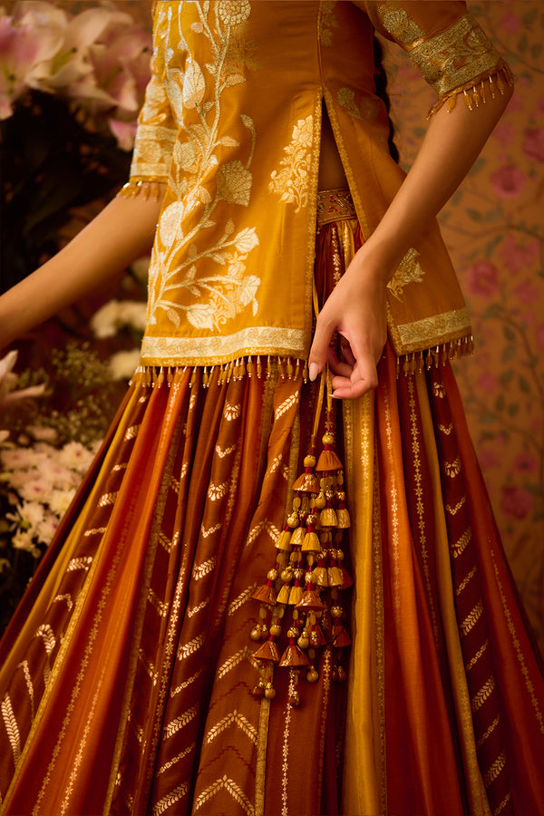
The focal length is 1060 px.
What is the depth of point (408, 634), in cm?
101.9
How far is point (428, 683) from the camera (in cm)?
101.9
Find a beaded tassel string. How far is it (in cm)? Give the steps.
Position in the image: (307, 570)
Edges: (291, 704), (329, 374)
Size in the image = sqrt((329 - 291)**2 + (704 - 374)**2) = 332 px
Physical size ~ 32.0 cm
Distance from the camera = focal length * physical size / size in the image = 1060 * 32.0 / 332 = 102.2 cm
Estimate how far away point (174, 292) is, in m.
1.152
